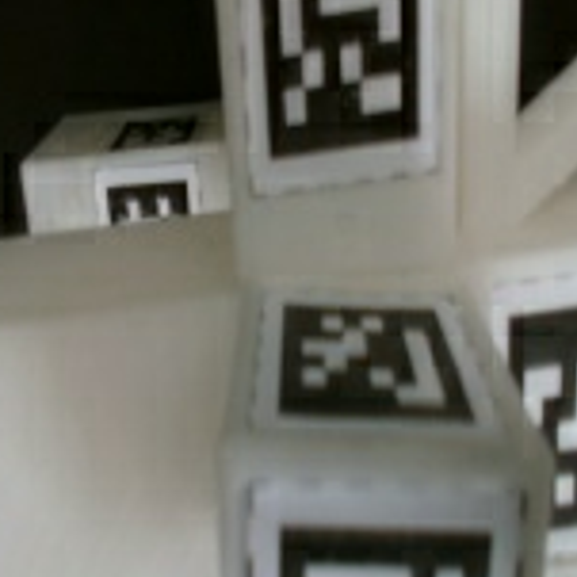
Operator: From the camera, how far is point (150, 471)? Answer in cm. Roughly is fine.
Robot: The depth is 9 cm.
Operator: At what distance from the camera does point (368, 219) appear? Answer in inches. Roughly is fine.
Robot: I'd estimate 3 in.
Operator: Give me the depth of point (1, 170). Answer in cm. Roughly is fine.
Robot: Estimated at 19 cm.
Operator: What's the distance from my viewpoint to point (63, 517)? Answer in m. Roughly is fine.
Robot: The camera is 0.09 m from point (63, 517).
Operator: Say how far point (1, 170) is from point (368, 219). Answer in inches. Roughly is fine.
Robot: 6 in
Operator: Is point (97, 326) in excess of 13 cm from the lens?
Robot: Nope.
